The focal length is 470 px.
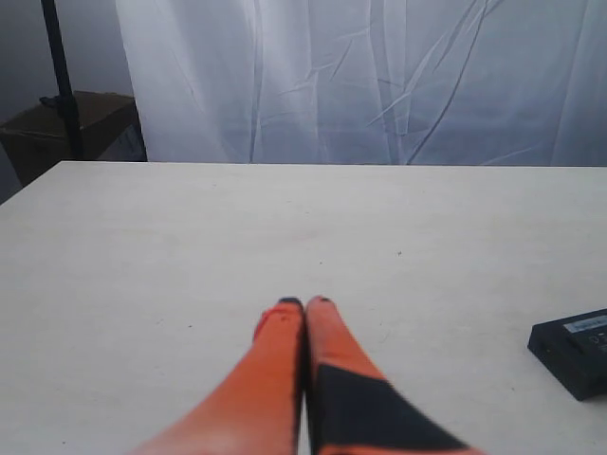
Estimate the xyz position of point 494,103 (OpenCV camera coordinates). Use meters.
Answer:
(0.312, -0.166, 0.763)

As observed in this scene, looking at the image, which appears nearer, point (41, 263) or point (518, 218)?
point (41, 263)

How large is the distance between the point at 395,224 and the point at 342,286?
0.437 feet

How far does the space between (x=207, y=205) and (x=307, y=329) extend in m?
0.503

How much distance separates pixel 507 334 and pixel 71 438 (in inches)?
13.02

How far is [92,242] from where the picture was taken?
0.512 metres

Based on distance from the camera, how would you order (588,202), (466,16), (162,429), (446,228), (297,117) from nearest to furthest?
(162,429)
(446,228)
(588,202)
(466,16)
(297,117)

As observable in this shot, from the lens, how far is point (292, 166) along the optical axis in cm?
69.0

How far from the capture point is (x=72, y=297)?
1.416 ft

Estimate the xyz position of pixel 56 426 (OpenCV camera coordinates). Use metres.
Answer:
(-0.164, 0.146, 0.314)

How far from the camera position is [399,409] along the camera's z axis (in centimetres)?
7.2

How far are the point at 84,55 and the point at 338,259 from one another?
2.311 feet

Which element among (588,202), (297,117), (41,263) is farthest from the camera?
(297,117)

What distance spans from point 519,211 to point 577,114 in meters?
0.312

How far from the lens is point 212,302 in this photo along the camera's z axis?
421 millimetres

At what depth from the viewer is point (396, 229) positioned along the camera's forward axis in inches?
20.84

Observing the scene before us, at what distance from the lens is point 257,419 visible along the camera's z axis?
0.218 ft

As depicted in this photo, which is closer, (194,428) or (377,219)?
(194,428)

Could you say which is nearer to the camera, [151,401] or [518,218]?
[151,401]

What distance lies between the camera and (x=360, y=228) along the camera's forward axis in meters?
0.530

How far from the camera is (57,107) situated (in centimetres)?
77.1

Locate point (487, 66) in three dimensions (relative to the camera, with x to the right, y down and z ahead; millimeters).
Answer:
(290, -219, 739)

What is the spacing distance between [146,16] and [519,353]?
0.671 m
